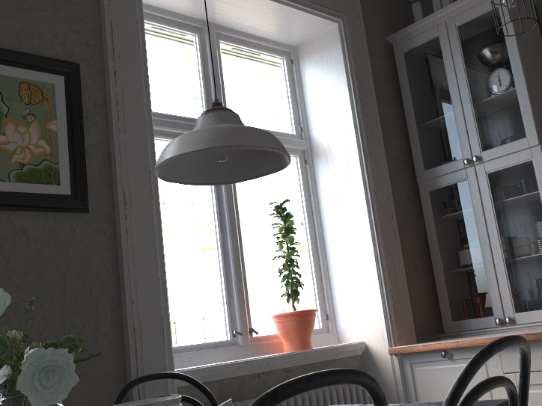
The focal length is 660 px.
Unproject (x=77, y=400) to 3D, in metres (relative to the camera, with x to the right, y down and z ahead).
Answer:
(-0.68, 0.70, 2.39)

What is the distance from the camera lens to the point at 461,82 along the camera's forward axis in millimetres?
3778

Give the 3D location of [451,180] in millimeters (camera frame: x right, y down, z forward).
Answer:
(1050, -130, 3802)

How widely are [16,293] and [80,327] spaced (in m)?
0.26

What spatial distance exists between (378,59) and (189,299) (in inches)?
167

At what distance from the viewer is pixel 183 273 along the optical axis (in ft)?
24.8

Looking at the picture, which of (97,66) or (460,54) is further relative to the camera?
(460,54)

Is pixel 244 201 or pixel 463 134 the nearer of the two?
pixel 463 134

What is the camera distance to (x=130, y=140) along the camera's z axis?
2.75 m

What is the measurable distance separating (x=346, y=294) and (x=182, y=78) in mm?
5120

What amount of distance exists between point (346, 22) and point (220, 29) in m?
0.77

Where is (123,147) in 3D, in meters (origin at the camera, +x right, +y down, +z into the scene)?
(-0.60, -0.23, 2.72)

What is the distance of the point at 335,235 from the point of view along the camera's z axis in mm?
3873

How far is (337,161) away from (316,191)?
0.24m

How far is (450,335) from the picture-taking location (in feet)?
12.3

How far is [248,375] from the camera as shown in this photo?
3.17m

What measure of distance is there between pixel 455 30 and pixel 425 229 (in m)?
1.20

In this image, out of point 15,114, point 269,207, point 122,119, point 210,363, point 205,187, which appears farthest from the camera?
point 269,207

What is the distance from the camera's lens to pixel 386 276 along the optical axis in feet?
11.9

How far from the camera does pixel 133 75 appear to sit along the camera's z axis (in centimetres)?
284

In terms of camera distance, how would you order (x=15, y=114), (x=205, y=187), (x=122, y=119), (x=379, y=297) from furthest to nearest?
(x=205, y=187), (x=379, y=297), (x=122, y=119), (x=15, y=114)

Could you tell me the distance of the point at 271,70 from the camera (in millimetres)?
9322

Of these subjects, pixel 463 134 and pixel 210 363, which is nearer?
pixel 210 363
